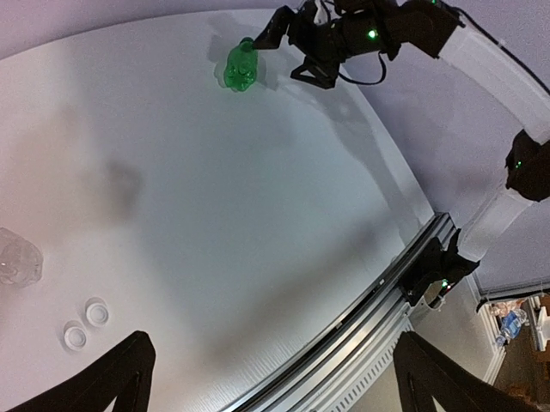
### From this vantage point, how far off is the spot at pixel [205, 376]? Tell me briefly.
The distance between the lens and the spot at pixel [205, 376] is 348mm.

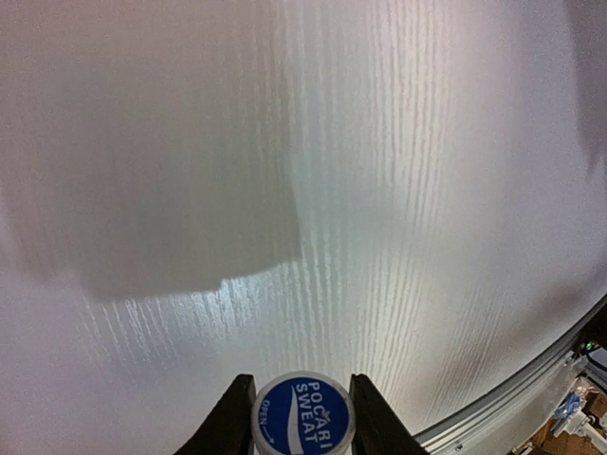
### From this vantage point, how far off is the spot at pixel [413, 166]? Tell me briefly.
The distance between the lens and the spot at pixel [413, 166] is 128mm.

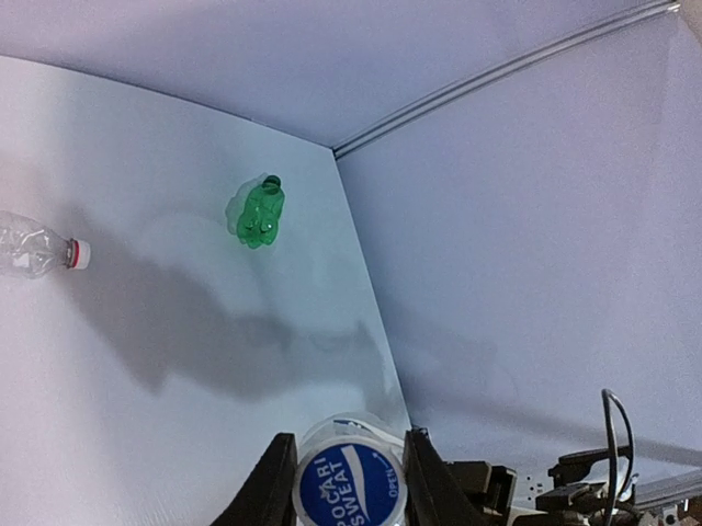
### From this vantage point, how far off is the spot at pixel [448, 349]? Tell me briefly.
The distance between the lens and the spot at pixel [448, 349] is 809mm.

